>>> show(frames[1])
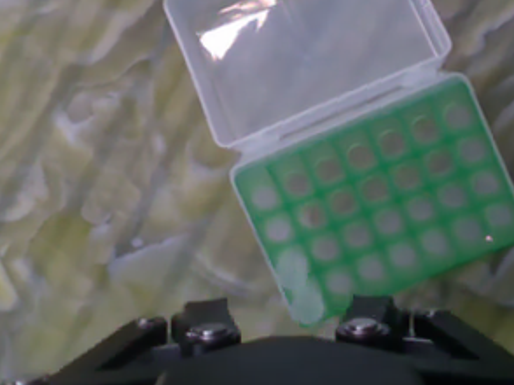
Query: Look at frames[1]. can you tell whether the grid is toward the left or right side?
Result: Right.
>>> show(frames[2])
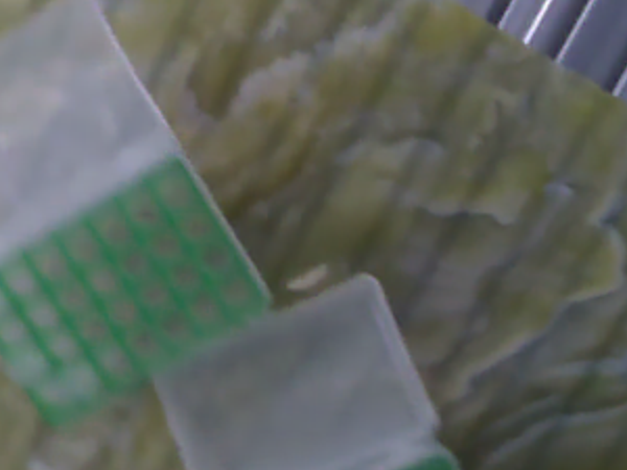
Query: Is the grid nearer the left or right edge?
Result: Left.
